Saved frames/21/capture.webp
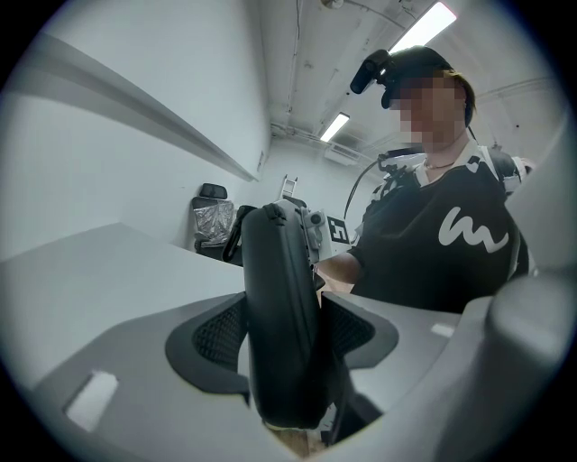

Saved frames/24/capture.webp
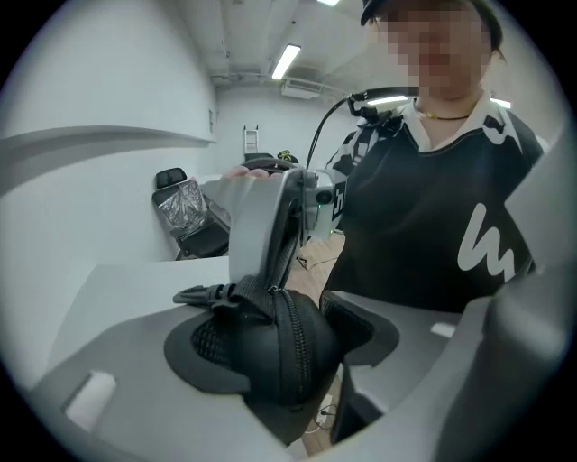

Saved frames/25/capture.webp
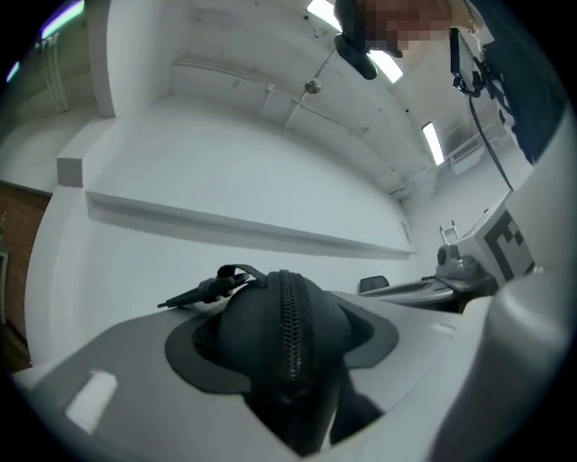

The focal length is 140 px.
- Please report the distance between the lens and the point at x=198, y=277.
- around 29.9 inches
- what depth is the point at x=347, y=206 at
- around 60.8 inches
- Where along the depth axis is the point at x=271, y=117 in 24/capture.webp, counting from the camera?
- around 112.7 inches
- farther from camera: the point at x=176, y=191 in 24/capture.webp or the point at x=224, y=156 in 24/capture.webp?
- the point at x=224, y=156 in 24/capture.webp
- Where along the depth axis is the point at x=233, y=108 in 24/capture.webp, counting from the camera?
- around 101.6 inches
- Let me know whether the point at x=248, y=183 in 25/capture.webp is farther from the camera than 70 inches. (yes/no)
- no
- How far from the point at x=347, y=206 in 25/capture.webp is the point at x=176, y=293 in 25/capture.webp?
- around 70.9 inches
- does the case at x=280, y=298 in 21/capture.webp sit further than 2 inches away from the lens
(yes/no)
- yes
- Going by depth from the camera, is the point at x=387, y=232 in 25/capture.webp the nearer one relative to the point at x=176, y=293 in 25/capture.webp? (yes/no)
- no
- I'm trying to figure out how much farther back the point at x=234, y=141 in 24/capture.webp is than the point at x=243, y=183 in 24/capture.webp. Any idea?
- around 113.1 inches
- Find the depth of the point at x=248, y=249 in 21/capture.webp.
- around 4.3 inches
